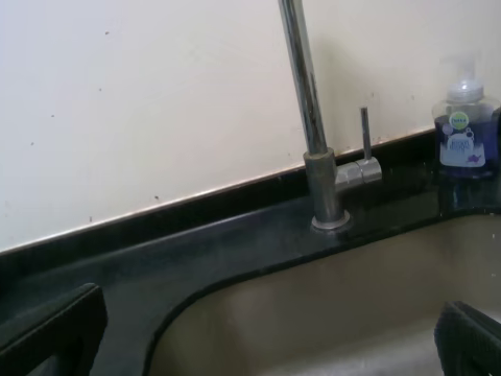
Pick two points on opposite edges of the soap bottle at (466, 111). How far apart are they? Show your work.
Actual size ≈ 16.7 cm
Endpoints: (466, 57), (466, 178)
Apparent size = 178 - 57 = 121 px
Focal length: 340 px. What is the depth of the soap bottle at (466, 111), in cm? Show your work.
Distance from the camera = focal length × actual size / apparent size = 340 × 16.7 / 121 = 46.9 cm
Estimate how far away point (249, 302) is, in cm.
40.5
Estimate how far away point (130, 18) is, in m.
0.426
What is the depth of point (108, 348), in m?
0.341
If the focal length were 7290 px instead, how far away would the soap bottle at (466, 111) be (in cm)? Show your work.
Distance from the camera = focal length × actual size / apparent size = 7290 × 16.7 / 121 = 1006.1 cm
